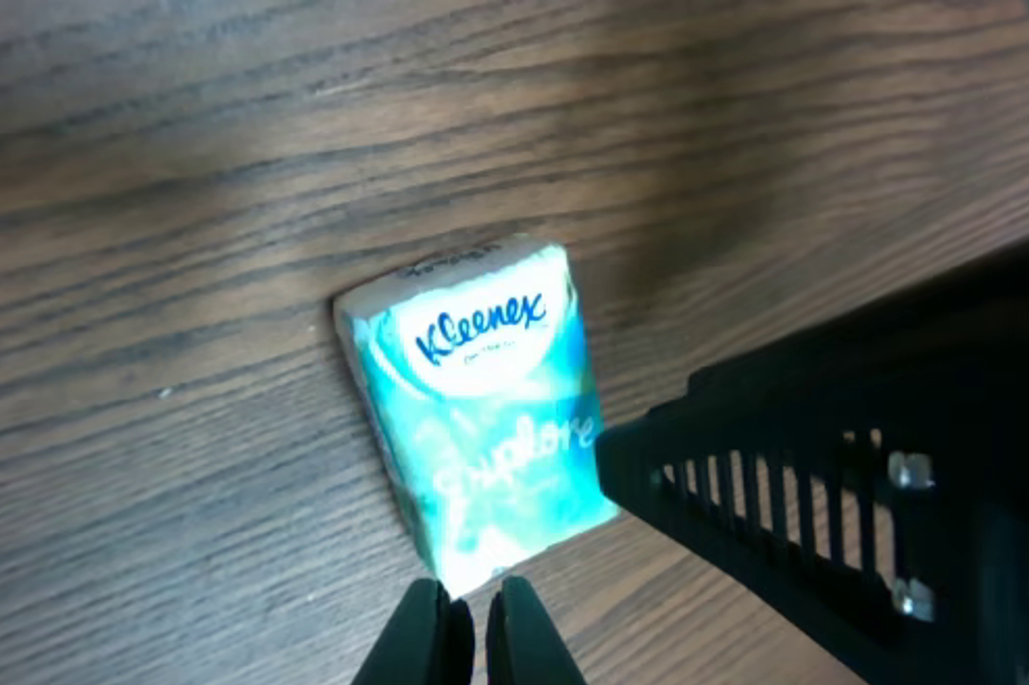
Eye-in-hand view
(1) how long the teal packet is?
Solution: About 75 millimetres
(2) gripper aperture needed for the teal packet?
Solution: About 52 millimetres
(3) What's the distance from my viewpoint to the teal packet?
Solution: About 141 millimetres
